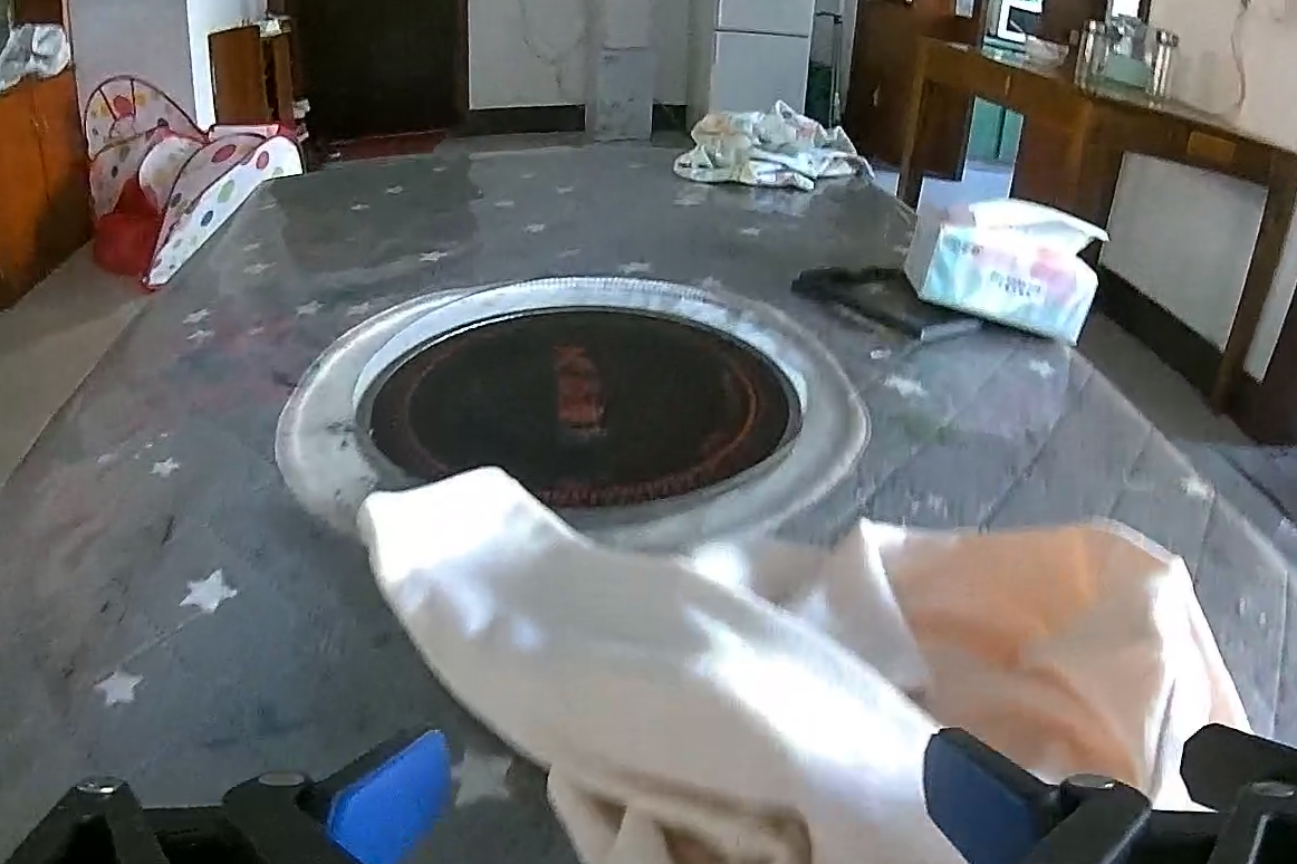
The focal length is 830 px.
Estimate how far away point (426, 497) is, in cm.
33.1
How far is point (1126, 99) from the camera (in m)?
1.403
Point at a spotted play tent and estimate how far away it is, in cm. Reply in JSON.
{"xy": [146, 151], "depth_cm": 255.9}
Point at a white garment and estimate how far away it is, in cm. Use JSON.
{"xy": [717, 716], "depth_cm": 19.8}
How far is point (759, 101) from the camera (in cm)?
359.5
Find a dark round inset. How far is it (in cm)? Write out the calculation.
Pixel: (599, 409)
Edge pixels: (363, 414), (796, 402)
Size in pixels = √((796 - 363)² + (414 - 402)²) = 433 px
True size ≈ 23.3 cm
Depth = focal length · true size / size in pixels = 830 · 23.3 / 433 = 44.7 cm
